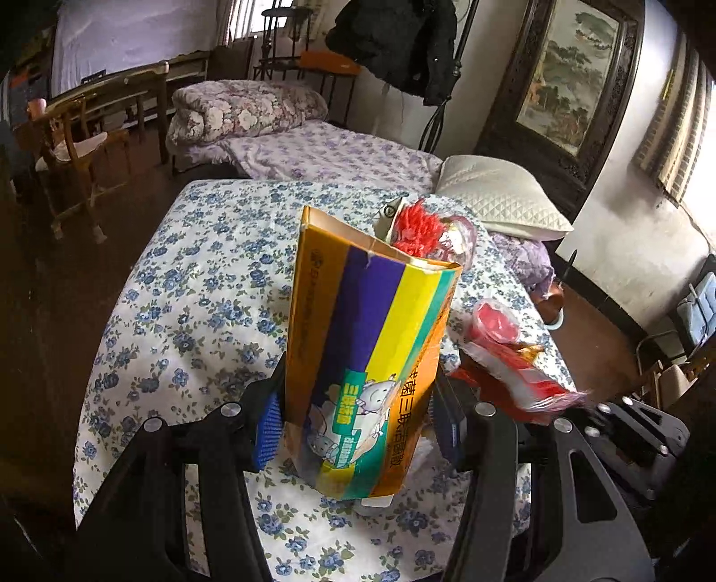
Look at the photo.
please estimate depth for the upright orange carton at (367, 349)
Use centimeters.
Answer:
6.7 cm
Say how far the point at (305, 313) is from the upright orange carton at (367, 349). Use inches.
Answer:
0.8 in
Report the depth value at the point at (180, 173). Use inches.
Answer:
53.1 in
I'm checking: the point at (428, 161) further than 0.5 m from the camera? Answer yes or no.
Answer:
yes
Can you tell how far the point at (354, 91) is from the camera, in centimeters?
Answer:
147.9 cm
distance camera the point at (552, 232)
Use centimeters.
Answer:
53.2 cm
